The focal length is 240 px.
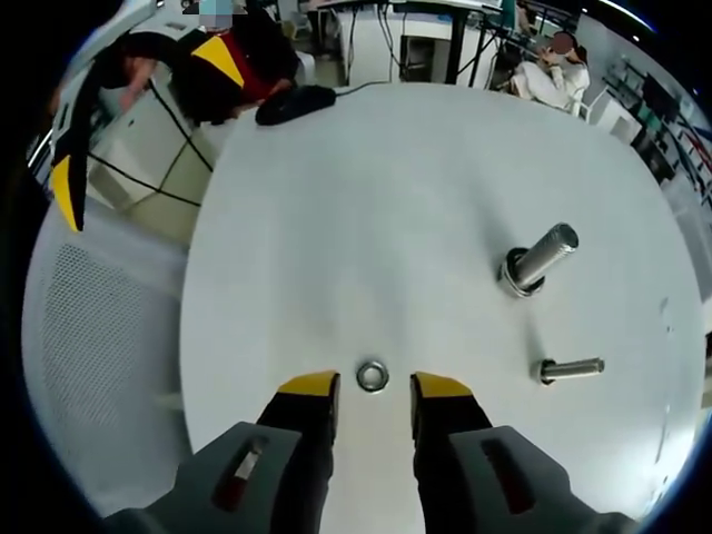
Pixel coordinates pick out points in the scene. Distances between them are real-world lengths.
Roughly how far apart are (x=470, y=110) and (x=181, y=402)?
45.8 cm

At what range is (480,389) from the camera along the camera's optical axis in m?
0.12

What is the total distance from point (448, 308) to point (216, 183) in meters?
0.26

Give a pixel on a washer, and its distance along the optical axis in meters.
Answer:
(372,375), 0.134 meters

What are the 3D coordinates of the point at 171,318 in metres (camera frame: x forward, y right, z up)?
(0.156, -0.173, -0.042)

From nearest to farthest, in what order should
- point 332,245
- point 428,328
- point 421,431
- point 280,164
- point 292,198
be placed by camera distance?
point 421,431
point 428,328
point 332,245
point 292,198
point 280,164

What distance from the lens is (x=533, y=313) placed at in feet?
0.47

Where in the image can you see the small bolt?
(570, 368)

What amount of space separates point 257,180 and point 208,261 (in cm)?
9.3

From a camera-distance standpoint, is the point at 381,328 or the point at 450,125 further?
the point at 450,125

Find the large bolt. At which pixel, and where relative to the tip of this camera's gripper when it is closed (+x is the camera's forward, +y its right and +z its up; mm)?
(536, 258), offset (-13, 96, 70)

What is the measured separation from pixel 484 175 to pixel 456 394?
200 millimetres

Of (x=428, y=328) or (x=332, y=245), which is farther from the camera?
(x=332, y=245)

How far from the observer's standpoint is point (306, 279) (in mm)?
160

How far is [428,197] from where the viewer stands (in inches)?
7.24

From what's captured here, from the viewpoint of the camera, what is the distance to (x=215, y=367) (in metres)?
0.14

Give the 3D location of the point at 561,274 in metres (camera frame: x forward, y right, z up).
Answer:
(0.152, 0.168, -0.002)

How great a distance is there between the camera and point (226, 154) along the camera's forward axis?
233 mm

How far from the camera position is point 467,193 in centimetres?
18.5

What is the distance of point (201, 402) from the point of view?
0.412 feet
